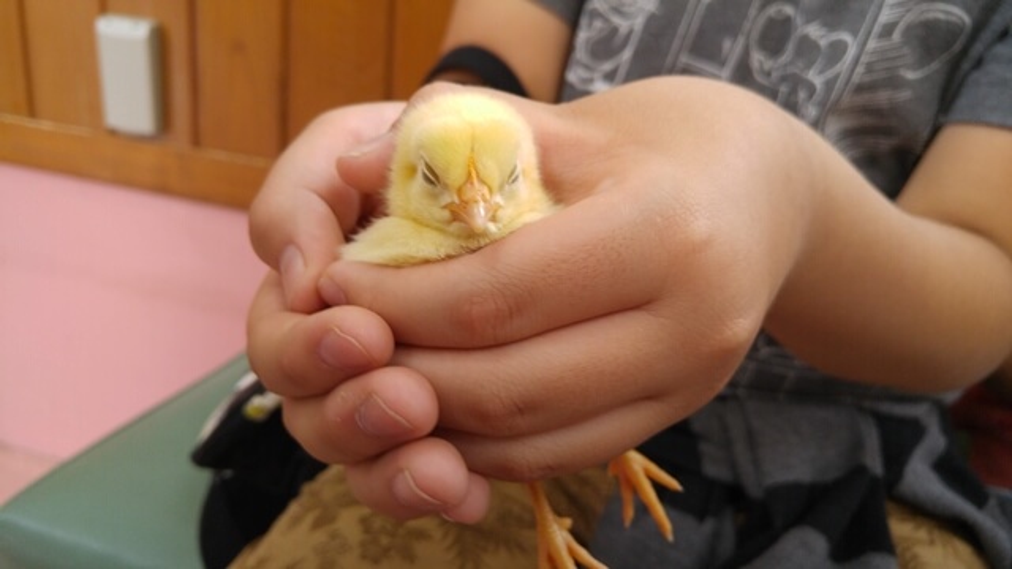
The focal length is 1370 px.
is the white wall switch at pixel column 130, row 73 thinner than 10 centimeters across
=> Yes.
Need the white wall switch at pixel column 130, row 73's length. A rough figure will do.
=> 0.12 meters.
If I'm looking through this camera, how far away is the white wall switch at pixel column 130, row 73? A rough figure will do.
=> 1.36 meters.
